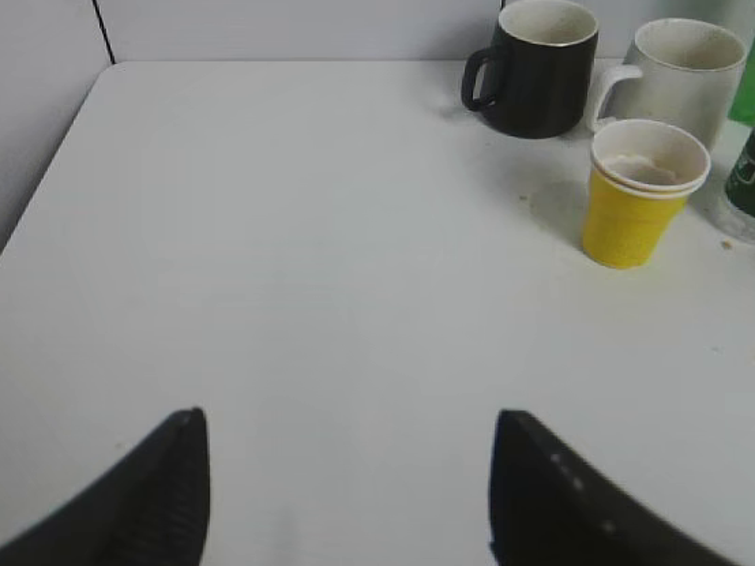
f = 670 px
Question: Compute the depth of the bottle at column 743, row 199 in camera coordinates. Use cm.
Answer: 47.5cm

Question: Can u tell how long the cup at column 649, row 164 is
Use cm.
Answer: 9.6cm

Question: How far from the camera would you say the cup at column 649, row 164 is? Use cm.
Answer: 47.3cm

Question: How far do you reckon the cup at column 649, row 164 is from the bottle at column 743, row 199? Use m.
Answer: 0.071m

